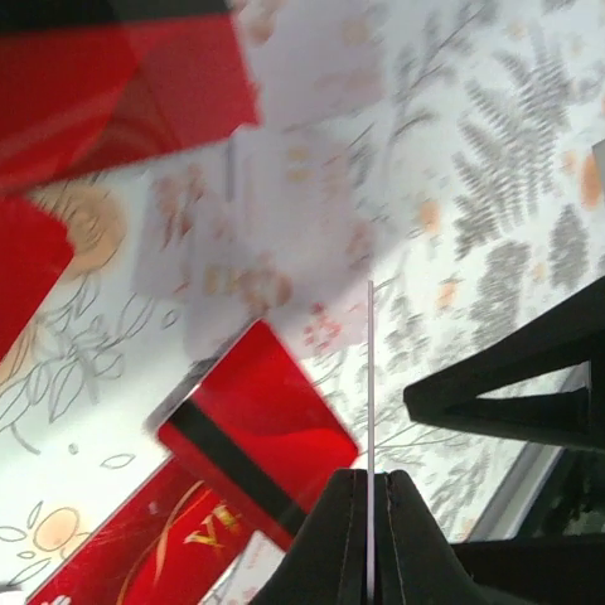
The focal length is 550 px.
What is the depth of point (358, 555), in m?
0.067
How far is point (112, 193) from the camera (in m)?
0.158
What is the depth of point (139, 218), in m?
0.165
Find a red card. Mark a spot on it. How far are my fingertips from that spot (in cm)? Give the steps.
Where the fingertips would meet: at (372, 498), depth ≈ 9.5 cm
Red card: at (253, 431), depth ≈ 20.4 cm
Forward = object depth - fingertip depth = 20.4 - 9.5 = 10.9 cm
Right of the fingertips ≈ -4.2 cm
Down from the fingertips ≈ 1.4 cm
Distance = √(forward² + right² + down²) = √(10.9² + (-4.2)² + 1.4²) = 11.8 cm
